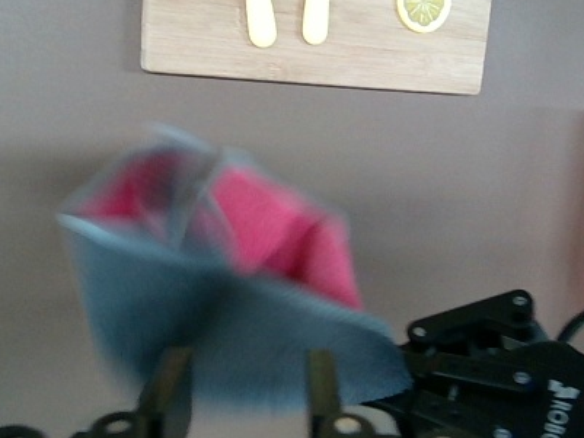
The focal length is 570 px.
Quick check: fingertips to the cloth at [214, 278], along the approach axis, how far? Tell me briefly.

11 mm or so.

In this camera frame, is the cloth at [214, 278] above or below where the gripper is pointing, i.e. should it move up or down? Answer in a sentence.

Go up to aim at the cloth at [214, 278].

Does the end effector need a leftward or rightward shift to align with the cloth at [214, 278]? Tell me briefly.

Easy: left.

